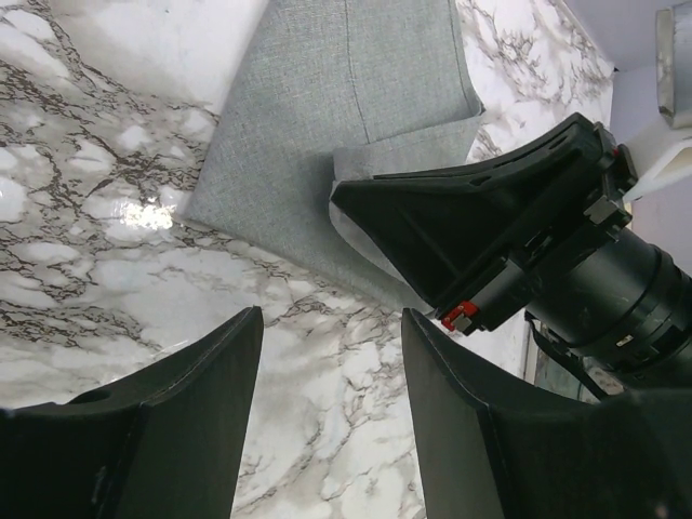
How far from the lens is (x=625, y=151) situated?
0.526 ft

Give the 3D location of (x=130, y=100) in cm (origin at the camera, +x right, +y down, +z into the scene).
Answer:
(-11.6, -8.7, 22.2)

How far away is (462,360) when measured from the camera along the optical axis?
0.096m

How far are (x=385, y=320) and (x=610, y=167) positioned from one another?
0.784 ft

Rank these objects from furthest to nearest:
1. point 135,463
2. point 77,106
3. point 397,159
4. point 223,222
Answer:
point 397,159
point 223,222
point 77,106
point 135,463

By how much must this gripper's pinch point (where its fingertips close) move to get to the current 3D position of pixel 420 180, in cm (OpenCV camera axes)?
(4.1, -6.0, 5.8)

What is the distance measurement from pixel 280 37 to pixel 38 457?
10.75 inches

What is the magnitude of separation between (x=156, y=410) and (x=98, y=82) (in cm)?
20.8

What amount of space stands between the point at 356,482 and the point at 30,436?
36.1 cm

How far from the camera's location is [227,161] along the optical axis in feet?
0.815

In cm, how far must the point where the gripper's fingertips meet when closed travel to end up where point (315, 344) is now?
17.7

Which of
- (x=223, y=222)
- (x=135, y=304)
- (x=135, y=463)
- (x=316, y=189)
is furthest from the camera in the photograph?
(x=316, y=189)

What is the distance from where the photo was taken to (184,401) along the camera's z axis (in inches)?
3.15

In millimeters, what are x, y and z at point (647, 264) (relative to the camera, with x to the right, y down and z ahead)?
(124, 0, 174)

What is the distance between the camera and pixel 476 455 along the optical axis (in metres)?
0.064

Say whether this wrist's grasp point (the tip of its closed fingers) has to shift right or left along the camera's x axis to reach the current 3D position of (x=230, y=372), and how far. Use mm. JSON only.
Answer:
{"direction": "left", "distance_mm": 24}

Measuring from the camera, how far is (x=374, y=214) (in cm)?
22.0

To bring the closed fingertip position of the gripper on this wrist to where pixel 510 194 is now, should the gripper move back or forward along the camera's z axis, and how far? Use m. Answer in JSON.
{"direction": "forward", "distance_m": 0.028}

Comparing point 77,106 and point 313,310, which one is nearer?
point 77,106

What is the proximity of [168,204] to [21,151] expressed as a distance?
70 millimetres

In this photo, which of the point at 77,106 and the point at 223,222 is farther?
the point at 223,222

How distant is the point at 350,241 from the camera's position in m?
0.265

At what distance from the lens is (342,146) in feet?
1.031

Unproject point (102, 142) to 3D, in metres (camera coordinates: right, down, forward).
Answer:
(-0.127, -0.063, 0.215)

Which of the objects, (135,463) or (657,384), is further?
(657,384)

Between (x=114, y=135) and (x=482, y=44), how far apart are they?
38.6cm

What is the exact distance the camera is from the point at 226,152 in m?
0.247
